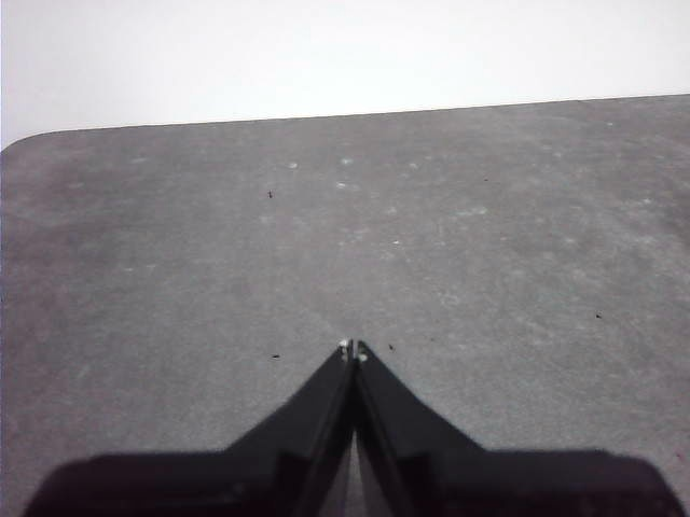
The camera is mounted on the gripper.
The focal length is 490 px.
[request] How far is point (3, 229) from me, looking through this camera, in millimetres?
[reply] approx. 449 millimetres
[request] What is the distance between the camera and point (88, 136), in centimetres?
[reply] approx. 67.3 centimetres
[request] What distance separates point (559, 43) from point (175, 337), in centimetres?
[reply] approx. 69.7 centimetres
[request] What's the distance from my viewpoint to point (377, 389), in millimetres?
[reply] approx. 101 millimetres
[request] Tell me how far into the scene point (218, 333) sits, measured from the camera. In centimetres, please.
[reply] approx. 32.4 centimetres
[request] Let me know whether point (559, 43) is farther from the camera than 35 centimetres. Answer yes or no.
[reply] yes
